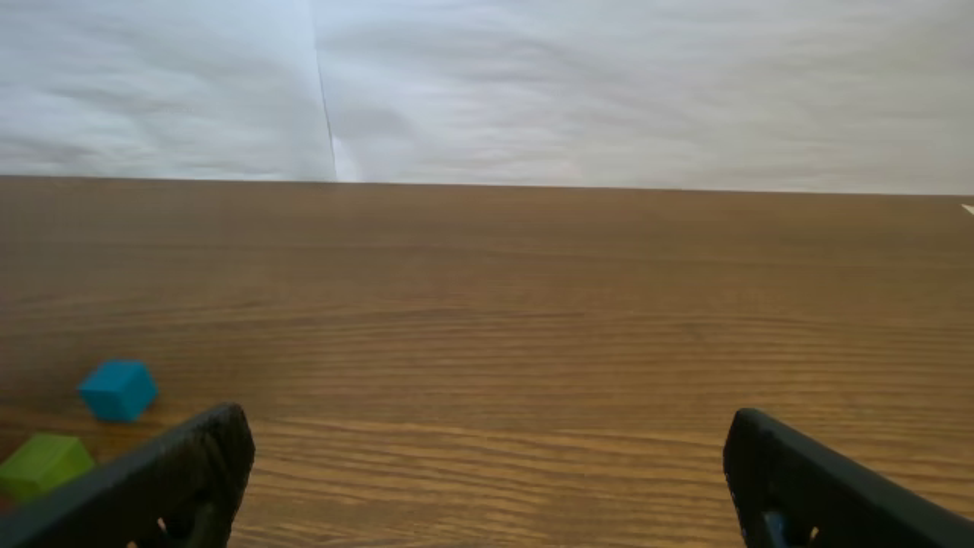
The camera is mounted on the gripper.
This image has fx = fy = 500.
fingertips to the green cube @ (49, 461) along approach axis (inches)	4.1
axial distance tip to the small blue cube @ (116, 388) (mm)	160
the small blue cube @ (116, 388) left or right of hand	left
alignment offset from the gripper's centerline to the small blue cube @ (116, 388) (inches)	left 9.1; down 5.2
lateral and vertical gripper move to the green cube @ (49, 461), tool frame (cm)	left 22.9; down 13.2
